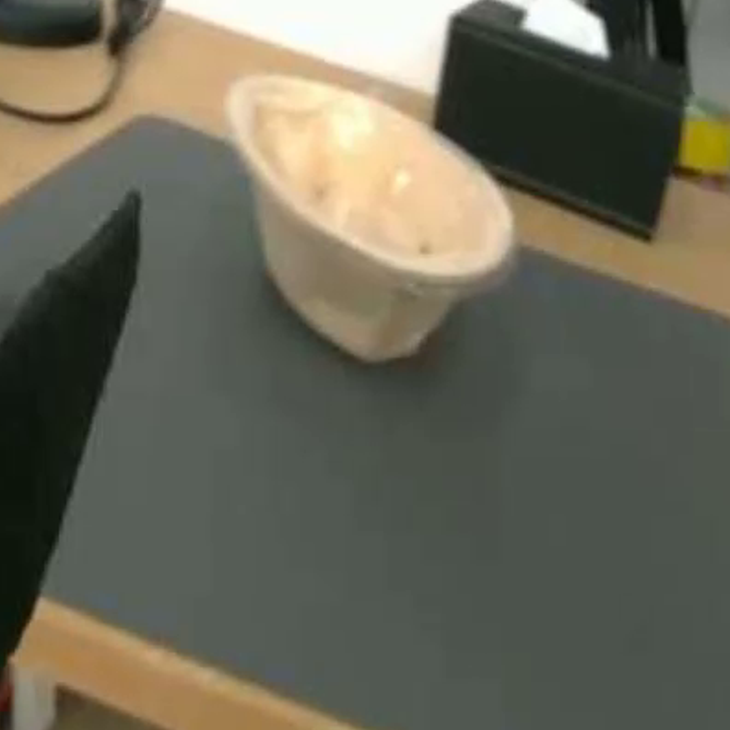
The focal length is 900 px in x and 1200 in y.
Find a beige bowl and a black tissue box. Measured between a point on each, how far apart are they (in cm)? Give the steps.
Beige bowl: pixel (386, 270), depth ≈ 41.9 cm
Black tissue box: pixel (570, 128), depth ≈ 72.6 cm
Difference in the image plane ≈ 16.3 cm
Depth difference = 72.6 - 41.9 = 30.7 cm
Distance = √(difference in the image plane² + depth difference²) = √(16.3² + 30.7²) = 34.8 cm
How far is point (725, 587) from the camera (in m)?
0.407
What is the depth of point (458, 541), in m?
0.389
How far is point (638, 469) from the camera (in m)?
0.464
